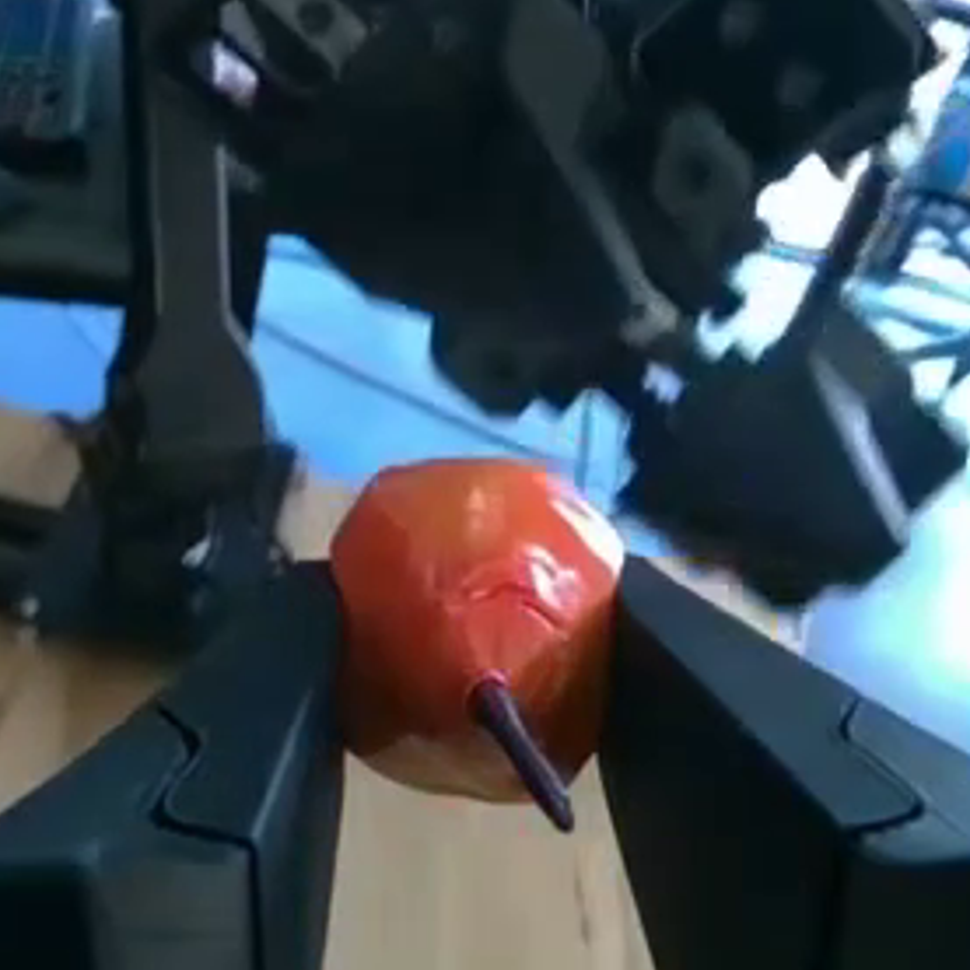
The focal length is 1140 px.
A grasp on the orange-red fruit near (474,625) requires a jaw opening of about 22 millimeters.
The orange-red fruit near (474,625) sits 86 millimeters from the camera.
